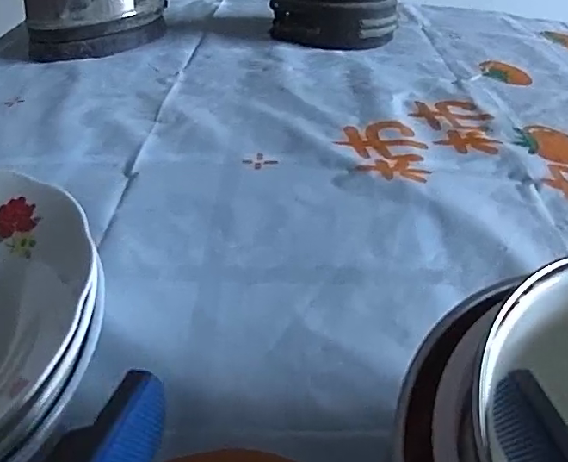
**Question:** How far from the camera would you say the point at column 484, row 223 is (centimetres)? Use a full sentence.
**Answer:** In camera coordinates, the point at column 484, row 223 has a depth of 27 cm.

**Question:** In the actual world, the point at column 344, row 261 is how far from the point at column 484, row 223 (centimetres)? Use a full sentence.
**Answer:** In the real scene, the point at column 344, row 261 and the point at column 484, row 223 are separated by 8 cm, point to point.

**Question:** Tell me which of the point at column 159, row 271 and the point at column 101, row 449 sits nearer to the lens. Use a full sentence.
**Answer:** Weighing the point at column 159, row 271 against the point at column 101, row 449 for camera distance, the nearer is the point at column 101, row 449.

**Question:** What's the distance to the point at column 498, row 78 from the camera position (centimetres)? Use a full sentence.
**Answer:** The distance between the lens and the point at column 498, row 78 is 45 cm.

**Question:** Checking: how far is the point at column 420, row 338 from my camera right now (centimetres)? Use a full sentence.
**Answer:** Looking through the camera, the point at column 420, row 338 is about 21 cm away.

**Question:** Estimate the camera's range to the point at column 344, row 261. Measure in centimetres. Use a full sentence.
**Answer:** The estimated depth of the point at column 344, row 261 from the camera is 24 cm.

